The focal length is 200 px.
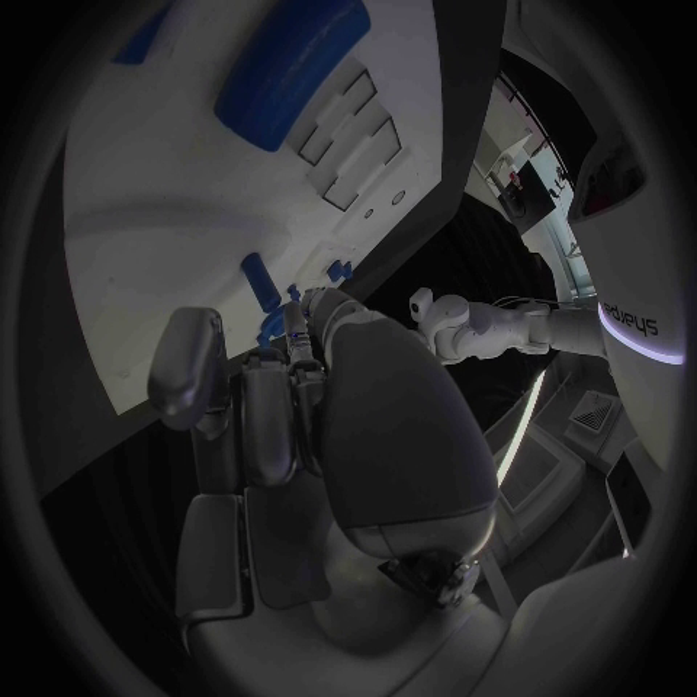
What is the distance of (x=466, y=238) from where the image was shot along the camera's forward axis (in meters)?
1.114

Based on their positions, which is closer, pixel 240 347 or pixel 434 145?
pixel 434 145

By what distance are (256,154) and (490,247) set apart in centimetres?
159.2

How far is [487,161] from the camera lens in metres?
0.997

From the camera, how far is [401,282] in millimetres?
1084

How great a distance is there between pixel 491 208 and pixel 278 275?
1.706 meters

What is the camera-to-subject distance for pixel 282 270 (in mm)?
214

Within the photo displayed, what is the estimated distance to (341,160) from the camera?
0.114 metres

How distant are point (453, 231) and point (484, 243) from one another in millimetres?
268

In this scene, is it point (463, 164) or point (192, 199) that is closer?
point (192, 199)

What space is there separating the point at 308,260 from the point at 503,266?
1.549 m

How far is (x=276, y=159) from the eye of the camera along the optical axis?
99mm

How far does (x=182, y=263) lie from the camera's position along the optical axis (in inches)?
3.66

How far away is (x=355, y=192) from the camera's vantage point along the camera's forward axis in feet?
0.492

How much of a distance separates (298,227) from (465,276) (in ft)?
4.232

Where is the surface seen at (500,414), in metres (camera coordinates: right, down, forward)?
(1.284, 0.445, 1.268)

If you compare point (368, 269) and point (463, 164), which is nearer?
point (463, 164)

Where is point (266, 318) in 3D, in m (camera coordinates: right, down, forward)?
(-0.117, -0.034, 0.284)

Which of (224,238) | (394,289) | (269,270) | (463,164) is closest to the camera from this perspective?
(224,238)

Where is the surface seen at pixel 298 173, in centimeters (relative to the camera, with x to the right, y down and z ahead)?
(-3.3, -10.2, 12.0)

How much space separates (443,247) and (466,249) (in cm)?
19.5

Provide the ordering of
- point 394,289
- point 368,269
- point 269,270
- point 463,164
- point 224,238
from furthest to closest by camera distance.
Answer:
1. point 394,289
2. point 368,269
3. point 463,164
4. point 269,270
5. point 224,238

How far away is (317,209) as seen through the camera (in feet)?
0.549
